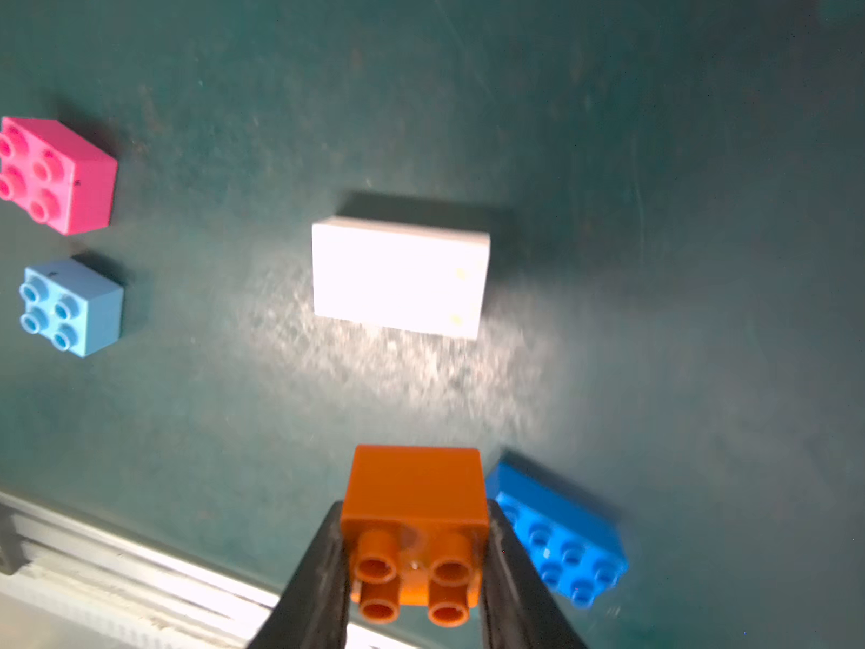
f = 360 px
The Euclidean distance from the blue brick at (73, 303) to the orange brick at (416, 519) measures 187 mm.
